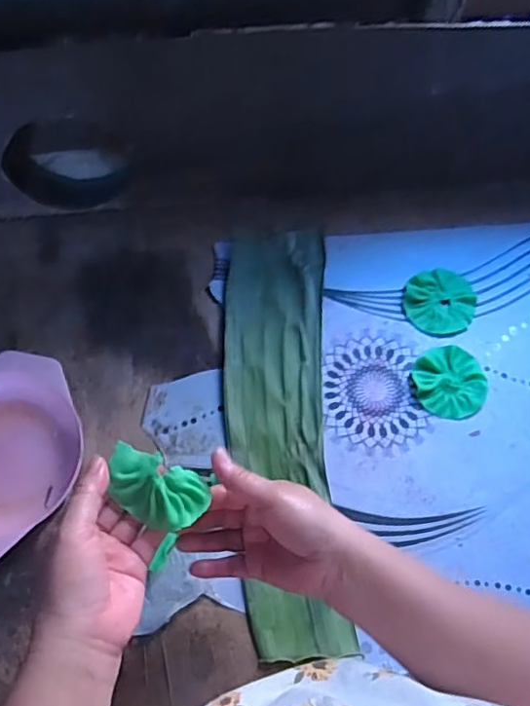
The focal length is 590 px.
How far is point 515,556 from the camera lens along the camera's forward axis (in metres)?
0.509

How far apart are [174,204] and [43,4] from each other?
0.642 ft

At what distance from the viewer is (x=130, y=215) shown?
65.1 centimetres

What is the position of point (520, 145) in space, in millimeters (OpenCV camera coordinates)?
(262, -207, 634)

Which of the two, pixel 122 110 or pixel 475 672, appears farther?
pixel 122 110

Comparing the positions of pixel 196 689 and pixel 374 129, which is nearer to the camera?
pixel 196 689

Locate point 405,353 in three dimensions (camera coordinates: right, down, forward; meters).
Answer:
(0.142, 0.003, 0.596)

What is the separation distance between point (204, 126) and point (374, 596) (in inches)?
18.92

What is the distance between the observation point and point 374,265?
0.646 meters

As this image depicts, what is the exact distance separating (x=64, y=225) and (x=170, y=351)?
17.8cm

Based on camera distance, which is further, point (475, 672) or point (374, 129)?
point (374, 129)

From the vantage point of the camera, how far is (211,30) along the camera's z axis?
0.586 m

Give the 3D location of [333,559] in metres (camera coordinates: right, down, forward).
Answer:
(0.045, 0.136, 0.369)

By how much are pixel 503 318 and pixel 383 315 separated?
125 millimetres

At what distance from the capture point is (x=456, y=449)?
21.73 inches

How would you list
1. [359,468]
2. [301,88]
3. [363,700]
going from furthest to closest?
[301,88] > [359,468] > [363,700]

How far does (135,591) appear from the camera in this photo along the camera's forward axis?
352mm

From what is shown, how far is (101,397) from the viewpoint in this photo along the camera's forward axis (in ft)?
1.868

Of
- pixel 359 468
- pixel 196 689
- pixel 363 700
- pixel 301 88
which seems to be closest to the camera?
pixel 363 700

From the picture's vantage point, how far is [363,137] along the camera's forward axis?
616mm

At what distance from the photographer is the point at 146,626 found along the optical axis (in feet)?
1.576

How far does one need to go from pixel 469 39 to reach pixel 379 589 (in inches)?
18.83

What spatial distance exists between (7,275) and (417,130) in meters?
0.430
